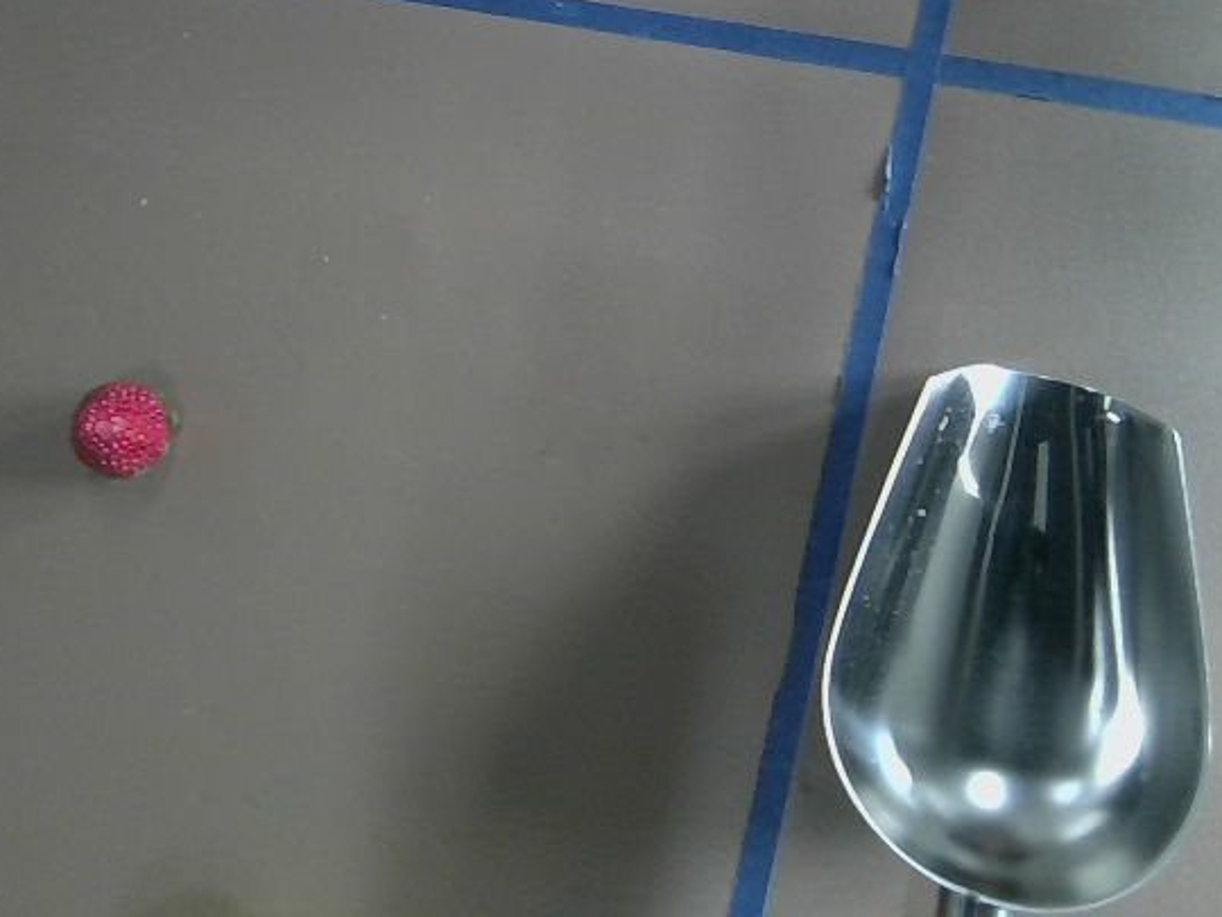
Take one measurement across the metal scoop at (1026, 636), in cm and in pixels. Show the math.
Actual size: about 10.1 cm
Opposite edges: (829, 653), (1199, 622)
Apparent size = sqrt((1199 - 829)^2 + (653 - 622)^2) = 371 px
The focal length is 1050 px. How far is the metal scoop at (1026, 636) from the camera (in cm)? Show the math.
Depth = focal length * actual size / apparent size = 1050 * 10.1 / 371 = 28.6 cm
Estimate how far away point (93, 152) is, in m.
0.39
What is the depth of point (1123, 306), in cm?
32.1
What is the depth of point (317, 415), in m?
0.36
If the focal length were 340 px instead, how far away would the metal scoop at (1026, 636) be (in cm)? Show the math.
Depth = focal length * actual size / apparent size = 340 * 10.1 / 371 = 9.3 cm
